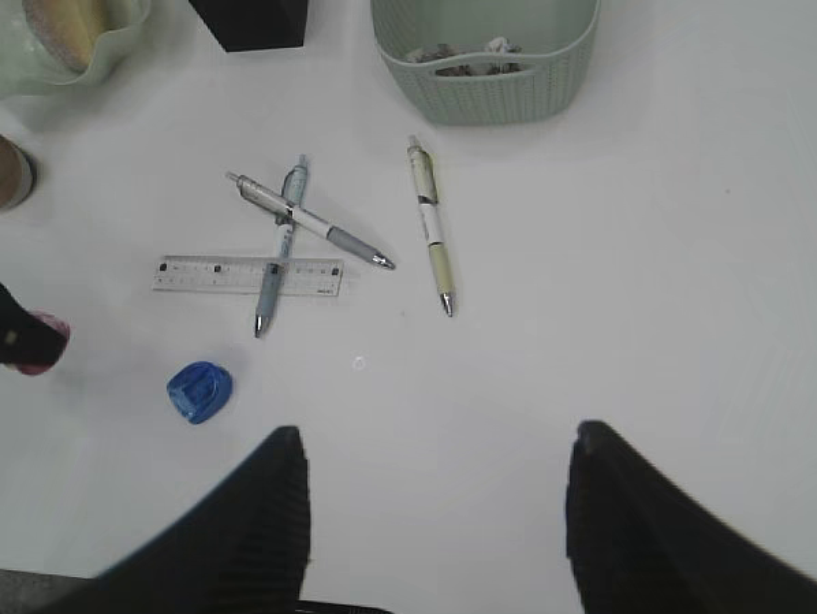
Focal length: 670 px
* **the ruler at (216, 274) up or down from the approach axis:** Down
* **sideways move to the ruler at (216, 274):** Left 6.3 in
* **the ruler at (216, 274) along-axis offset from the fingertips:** 15.3 in
